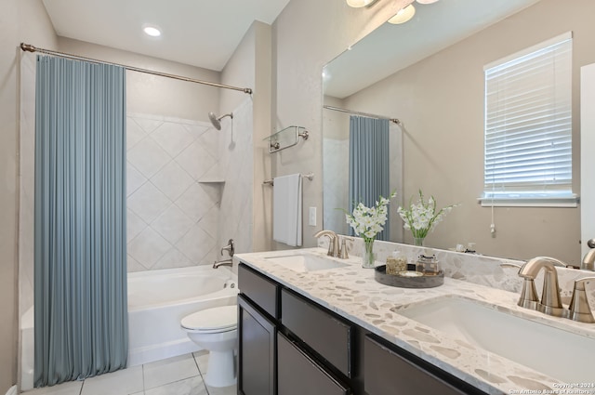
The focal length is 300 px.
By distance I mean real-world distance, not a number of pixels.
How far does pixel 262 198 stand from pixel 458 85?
1733 mm

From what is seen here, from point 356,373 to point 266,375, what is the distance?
0.64 metres

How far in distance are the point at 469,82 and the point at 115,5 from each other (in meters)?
2.64

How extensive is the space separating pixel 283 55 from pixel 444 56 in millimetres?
1486

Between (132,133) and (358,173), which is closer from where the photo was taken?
(358,173)

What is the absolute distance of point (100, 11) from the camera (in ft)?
8.00

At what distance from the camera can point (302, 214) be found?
7.00 feet

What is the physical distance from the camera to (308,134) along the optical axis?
2.08 metres

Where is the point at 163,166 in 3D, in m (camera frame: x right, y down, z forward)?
(-1.46, -0.33, 3.26)

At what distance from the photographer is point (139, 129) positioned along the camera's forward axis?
3.15 m

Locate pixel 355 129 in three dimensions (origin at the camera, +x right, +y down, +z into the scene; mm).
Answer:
(330, -385, 1703)

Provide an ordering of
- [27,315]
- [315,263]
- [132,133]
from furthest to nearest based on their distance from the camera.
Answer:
[132,133], [27,315], [315,263]

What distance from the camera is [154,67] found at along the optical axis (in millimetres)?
3230

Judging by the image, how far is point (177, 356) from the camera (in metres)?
2.32

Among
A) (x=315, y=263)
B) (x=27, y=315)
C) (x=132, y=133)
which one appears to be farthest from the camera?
(x=132, y=133)

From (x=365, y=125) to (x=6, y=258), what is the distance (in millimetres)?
2166

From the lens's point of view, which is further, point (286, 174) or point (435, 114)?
point (286, 174)

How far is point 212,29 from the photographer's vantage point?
268 cm

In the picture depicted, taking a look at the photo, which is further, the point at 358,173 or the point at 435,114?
the point at 358,173

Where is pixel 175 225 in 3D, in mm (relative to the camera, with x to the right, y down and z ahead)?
(-1355, 309, 3324)

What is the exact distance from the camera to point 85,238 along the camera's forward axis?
6.53 ft

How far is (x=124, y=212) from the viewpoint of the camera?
2.11 m

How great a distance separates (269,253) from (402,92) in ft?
3.70
